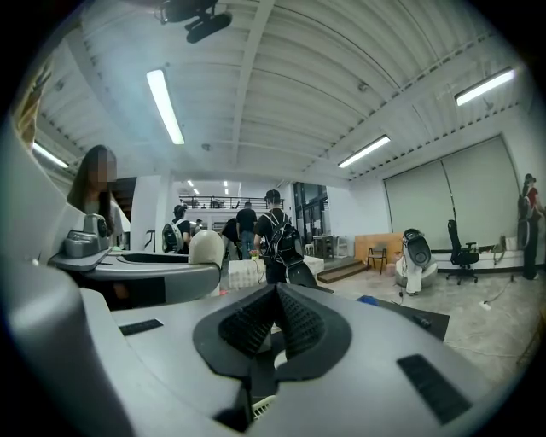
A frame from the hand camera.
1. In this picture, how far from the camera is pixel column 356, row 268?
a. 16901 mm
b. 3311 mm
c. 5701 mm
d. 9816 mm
b. 3311 mm
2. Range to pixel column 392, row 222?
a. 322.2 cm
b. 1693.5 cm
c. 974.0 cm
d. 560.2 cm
a. 322.2 cm
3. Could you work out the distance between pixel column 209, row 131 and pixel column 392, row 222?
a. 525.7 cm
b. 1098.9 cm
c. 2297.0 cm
a. 525.7 cm
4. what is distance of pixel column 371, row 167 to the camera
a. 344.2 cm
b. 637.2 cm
a. 344.2 cm
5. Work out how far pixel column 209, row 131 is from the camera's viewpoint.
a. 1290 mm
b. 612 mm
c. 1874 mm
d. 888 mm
c. 1874 mm
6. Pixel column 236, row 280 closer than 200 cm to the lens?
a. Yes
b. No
a. Yes
